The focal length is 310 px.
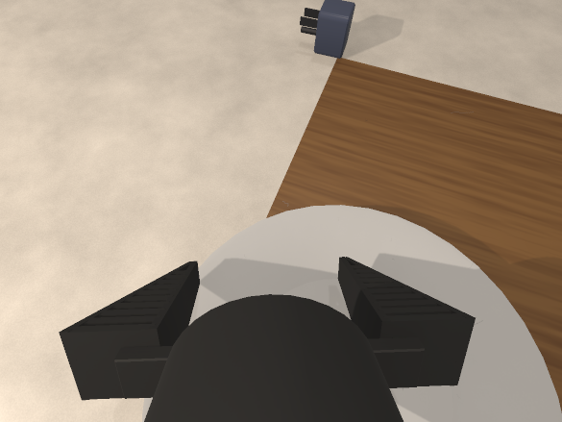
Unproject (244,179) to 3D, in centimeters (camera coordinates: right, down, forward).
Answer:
(-2.6, -2.2, 21.5)

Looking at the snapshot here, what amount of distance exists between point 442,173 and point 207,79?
19.8 centimetres

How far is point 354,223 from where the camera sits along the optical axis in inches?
7.20

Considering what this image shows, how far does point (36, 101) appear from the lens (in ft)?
0.800

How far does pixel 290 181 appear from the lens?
0.214 metres

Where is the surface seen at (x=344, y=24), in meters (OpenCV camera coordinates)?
(0.049, -0.145, 0.244)

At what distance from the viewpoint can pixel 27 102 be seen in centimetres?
24.3

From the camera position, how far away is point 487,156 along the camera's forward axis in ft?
0.747

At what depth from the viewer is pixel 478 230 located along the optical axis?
0.201m

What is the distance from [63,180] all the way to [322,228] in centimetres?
18.0

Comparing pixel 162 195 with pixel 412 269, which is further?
pixel 162 195

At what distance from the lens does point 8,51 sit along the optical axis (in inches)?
10.62

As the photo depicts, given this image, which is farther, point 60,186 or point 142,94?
point 142,94

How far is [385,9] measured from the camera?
0.307m

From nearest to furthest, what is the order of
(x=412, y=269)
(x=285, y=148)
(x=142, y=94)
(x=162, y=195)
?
(x=412, y=269)
(x=162, y=195)
(x=285, y=148)
(x=142, y=94)

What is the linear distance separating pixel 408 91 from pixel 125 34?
0.843 feet

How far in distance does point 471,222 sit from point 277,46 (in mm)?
214
